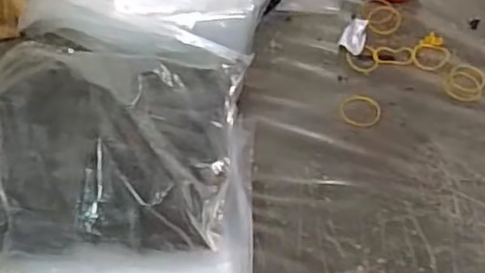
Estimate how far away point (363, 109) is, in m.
0.637
